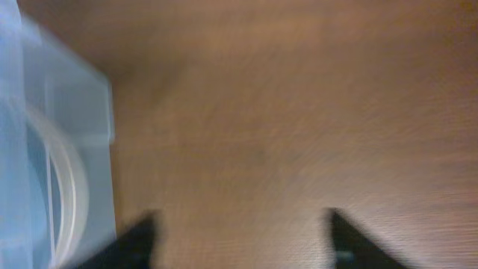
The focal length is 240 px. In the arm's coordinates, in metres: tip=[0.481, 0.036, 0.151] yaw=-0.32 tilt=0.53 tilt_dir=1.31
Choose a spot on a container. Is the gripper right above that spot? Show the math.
Container: pixel (57, 133)
Going straight down, the gripper lands at: (242, 183)
Offset right in the picture ≈ -0.194 m
Offset up in the picture ≈ 0.049 m
Picture right, in the arm's axes = (cos(yaw), sin(yaw)) = (cos(-0.32), sin(-0.32)) = (0.949, -0.315)
Picture up, in the arm's axes = (-sin(yaw), cos(yaw)) = (0.315, 0.949)
Move = offset right * picture right + offset up * picture up = -0.194 * (0.949, -0.315) + 0.049 * (0.315, 0.949) = (-0.169, 0.108) m
New position = tip + move = (0.481, 0.036) + (-0.169, 0.108) = (0.312, 0.144) m
Length of the move = sqrt((-0.169)^2 + 0.108^2) = 0.201 m
Lined up (within 0.02 m)? 0.201 >= 0.02, so no
